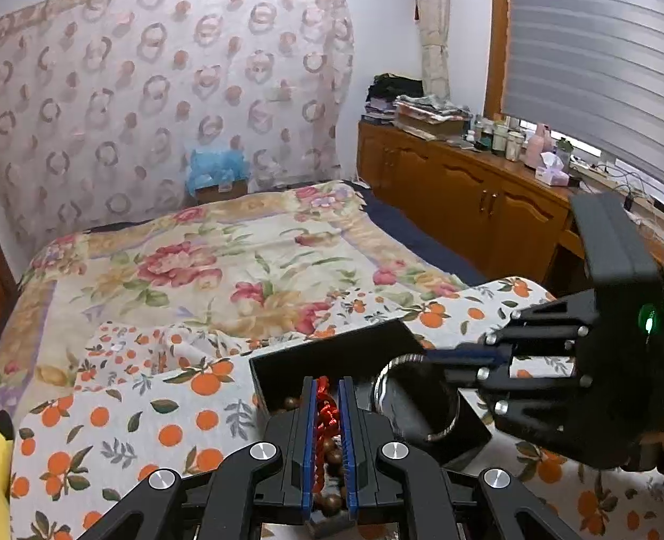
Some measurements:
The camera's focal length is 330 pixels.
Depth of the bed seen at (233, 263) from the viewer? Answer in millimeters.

Looks like 952 millimeters.

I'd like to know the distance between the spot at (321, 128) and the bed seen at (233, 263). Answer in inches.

Estimated: 54.5 inches.

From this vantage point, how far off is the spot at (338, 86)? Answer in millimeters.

Looks like 1887 millimeters.

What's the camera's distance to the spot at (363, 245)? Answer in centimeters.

The spot at (363, 245) sits about 107.2 centimeters away.

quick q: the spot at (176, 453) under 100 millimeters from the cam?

Nope.

